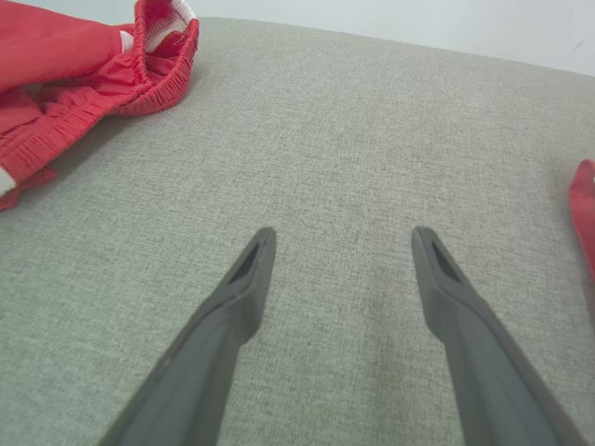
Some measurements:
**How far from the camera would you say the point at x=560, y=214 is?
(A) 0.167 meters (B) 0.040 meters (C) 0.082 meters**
A

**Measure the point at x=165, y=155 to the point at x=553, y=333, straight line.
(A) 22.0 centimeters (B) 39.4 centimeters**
A

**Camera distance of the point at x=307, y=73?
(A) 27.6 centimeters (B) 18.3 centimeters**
A

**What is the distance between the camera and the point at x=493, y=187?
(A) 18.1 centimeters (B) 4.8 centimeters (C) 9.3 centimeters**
A

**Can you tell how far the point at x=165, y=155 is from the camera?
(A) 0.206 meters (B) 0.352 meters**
A

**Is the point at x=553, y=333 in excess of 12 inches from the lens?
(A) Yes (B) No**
B

